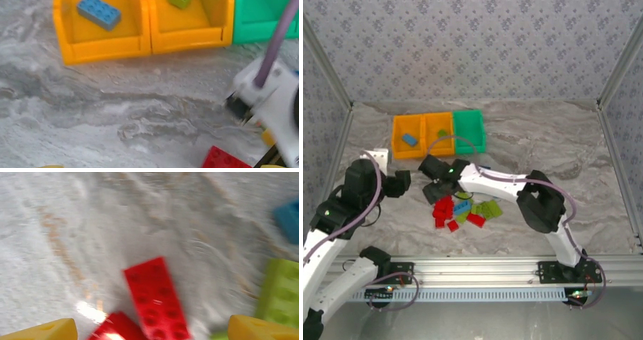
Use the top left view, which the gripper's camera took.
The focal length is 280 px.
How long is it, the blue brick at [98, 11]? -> 68mm
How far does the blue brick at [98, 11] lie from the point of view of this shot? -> 422mm
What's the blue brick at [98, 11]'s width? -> 37mm
